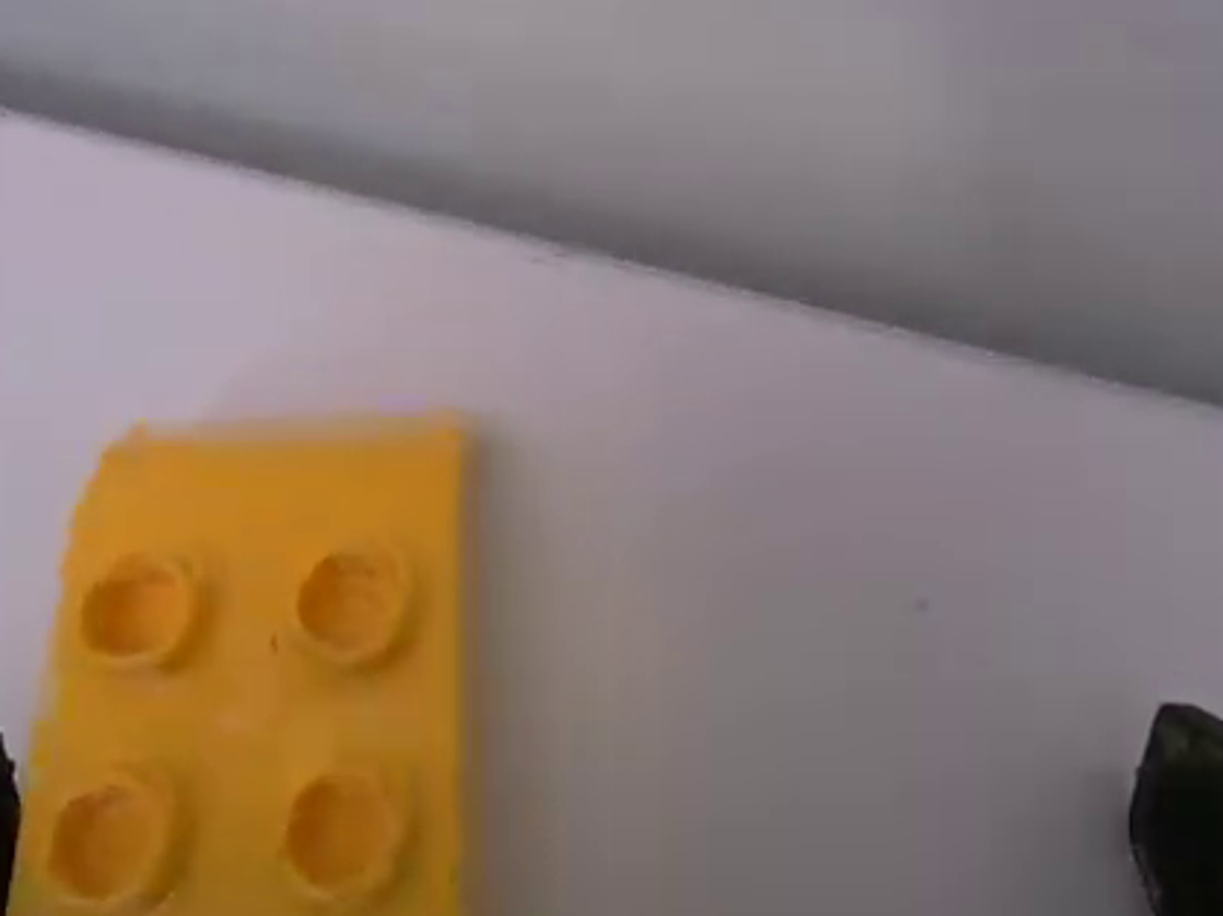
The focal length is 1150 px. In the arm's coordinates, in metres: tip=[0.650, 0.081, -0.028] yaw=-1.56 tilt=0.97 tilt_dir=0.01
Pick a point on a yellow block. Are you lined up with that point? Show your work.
Yellow block: at (252, 730)
Spot straight below the gripper: (579, 796)
Gap right in the picture ≈ -0.024 m
Gap up in the picture ≈ 0.001 m
Picture right, in the arm's axes = (cos(yaw), sin(yaw)) = (cos(-1.56), sin(-1.56)) = (0.011, -1.000)
Picture up, in the arm's axes = (-sin(yaw), cos(yaw)) = (1.000, 0.011)
Move = gap right · picture right + gap up · picture up = -0.024 · (0.011, -1.000) + 0.001 · (1.000, 0.011) = (0.001, 0.024) m
New position = tip + move = (0.650, 0.081) + (0.001, 0.024) = (0.651, 0.105) m
Length of the move = √(0.001² + 0.024²) = 0.024 m
Lined up (within 0.02 m)? 0.024 ≥ 0.02, so no
